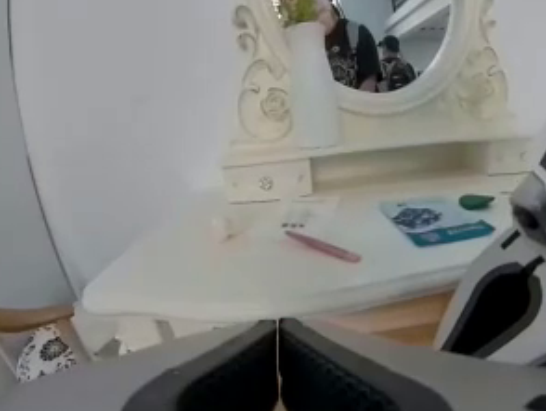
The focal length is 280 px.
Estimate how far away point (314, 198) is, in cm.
51.1
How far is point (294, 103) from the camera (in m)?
0.533
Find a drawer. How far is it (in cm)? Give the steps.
Pixel: (257, 183)
Opposite edges: (225, 187), (310, 178)
Size in pixels = sqrt((310 - 225)^2 + (187 - 178)^2) = 85 px
Real size: about 16.8 cm
Depth = focal length * real size / size in pixels = 280 * 16.8 / 85 = 55.3 cm
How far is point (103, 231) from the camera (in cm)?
76.4
